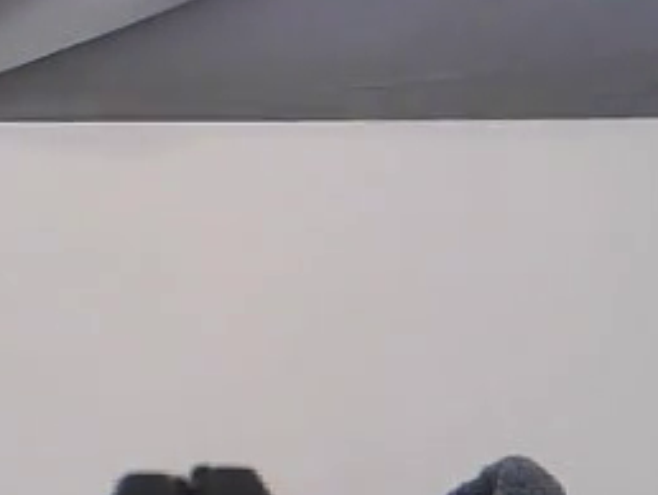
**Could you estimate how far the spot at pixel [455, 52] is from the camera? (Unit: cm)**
About 113.7 cm

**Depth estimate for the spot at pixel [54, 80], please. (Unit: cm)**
About 109.9 cm

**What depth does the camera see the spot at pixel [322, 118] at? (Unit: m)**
About 1.153 m

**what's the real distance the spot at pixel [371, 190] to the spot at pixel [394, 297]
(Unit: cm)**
About 10.3 cm

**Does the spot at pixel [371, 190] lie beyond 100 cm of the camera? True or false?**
False

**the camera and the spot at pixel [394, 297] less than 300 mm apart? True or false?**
False

